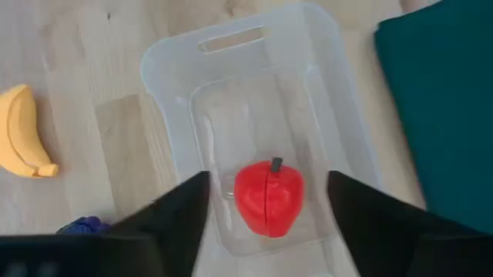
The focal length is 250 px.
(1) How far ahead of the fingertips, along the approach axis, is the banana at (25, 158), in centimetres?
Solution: Roughly 11.3 centimetres.
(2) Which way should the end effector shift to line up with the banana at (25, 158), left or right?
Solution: Left.
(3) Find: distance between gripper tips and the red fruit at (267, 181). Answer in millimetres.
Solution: Roughly 78 millimetres.
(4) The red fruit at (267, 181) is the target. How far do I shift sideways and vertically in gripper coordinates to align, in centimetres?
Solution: Right by 0.4 centimetres, then down by 3.7 centimetres.
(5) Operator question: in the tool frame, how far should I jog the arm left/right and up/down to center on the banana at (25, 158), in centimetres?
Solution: Left by 21.8 centimetres, then down by 3.9 centimetres.
